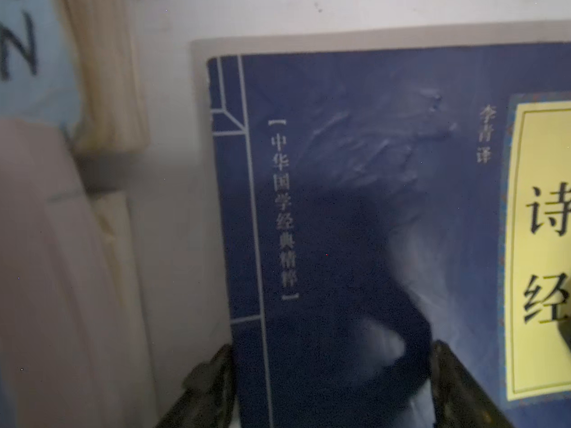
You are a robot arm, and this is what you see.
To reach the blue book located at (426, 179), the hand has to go right.
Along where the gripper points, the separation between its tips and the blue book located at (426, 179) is 1.8 centimeters.
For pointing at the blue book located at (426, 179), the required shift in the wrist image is up.
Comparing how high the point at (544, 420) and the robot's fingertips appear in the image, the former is lower.
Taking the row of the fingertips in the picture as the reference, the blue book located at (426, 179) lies above it.
